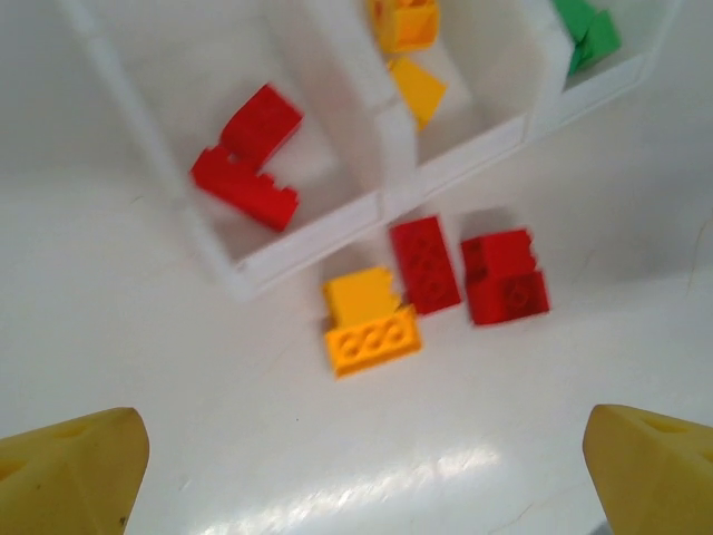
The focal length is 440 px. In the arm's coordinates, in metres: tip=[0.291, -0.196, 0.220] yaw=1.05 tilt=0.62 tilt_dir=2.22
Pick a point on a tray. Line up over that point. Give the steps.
Tray: pixel (301, 240)
Going straight down, the gripper lands at: (280, 356)
Error right in the image: about 0.008 m
Error up in the image: about 0.070 m
Image right, in the arm's axes = (cos(yaw), sin(yaw)) = (cos(1.05), sin(1.05)) = (0.498, 0.867)
Image up, in the arm's axes = (-sin(yaw), cos(yaw)) = (-0.867, 0.498)
Move = error right * image right + error up * image up = 0.008 * (0.498, 0.867) + 0.070 * (-0.867, 0.498) = (-0.057, 0.042) m
Target = tip + move = (0.291, -0.196) + (-0.057, 0.042) = (0.234, -0.154) m
Length of the move = sqrt((-0.057)^2 + 0.042^2) = 0.071 m
Lined up before the move (within 0.02 m)? 0.071 >= 0.02, so no
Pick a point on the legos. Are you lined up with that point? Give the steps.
Legos: pixel (425, 264)
Going straight down, the gripper lands at: (280, 356)
Error right in the image: about 0.096 m
Error up in the image: about 0.060 m
Image right, in the arm's axes = (cos(yaw), sin(yaw)) = (cos(1.05), sin(1.05)) = (0.498, 0.867)
Image up, in the arm's axes = (-sin(yaw), cos(yaw)) = (-0.867, 0.498)
Move = error right * image right + error up * image up = 0.096 * (0.498, 0.867) + 0.060 * (-0.867, 0.498) = (-0.004, 0.113) m
Target = tip + move = (0.291, -0.196) + (-0.004, 0.113) = (0.287, -0.083) m
Length of the move = sqrt((-0.004)^2 + 0.113^2) = 0.113 m
Lined up (within 0.02 m)? 0.113 >= 0.02, so no
